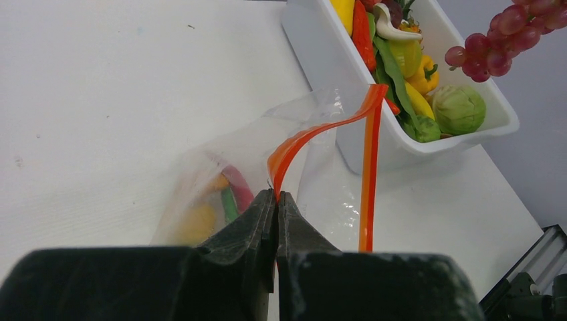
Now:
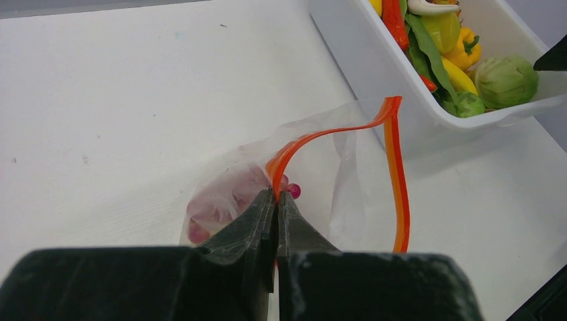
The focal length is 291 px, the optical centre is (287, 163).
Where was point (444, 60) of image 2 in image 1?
[406, 84]
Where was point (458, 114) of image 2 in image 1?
[417, 138]
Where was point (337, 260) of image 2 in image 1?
on the gripper
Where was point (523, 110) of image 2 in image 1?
[474, 138]
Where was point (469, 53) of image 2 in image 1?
[428, 80]
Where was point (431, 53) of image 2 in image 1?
[395, 77]
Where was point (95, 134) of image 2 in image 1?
[34, 132]
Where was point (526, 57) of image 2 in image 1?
[477, 89]
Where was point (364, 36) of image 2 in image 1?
[333, 54]
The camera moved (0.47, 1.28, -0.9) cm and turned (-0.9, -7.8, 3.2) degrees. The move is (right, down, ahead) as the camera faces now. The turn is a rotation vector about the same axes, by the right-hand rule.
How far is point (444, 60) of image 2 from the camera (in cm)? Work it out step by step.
In image 1: (406, 84)
Lens distortion: small
Corrected for the turn = (406, 84) rotated by (0.9, 7.8, -3.2) degrees = (451, 65)
Shift in x = 451 - 444 = 7 px, too small to triangulate
Depth ≈ 50.1 cm
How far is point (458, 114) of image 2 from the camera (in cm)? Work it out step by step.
In image 1: (417, 138)
Lens distortion: small
Corrected for the turn = (417, 138) rotated by (0.9, 7.8, -3.2) degrees = (466, 122)
Shift in x = 466 - 458 = 8 px, too small to triangulate
Depth ≈ 43.8 cm
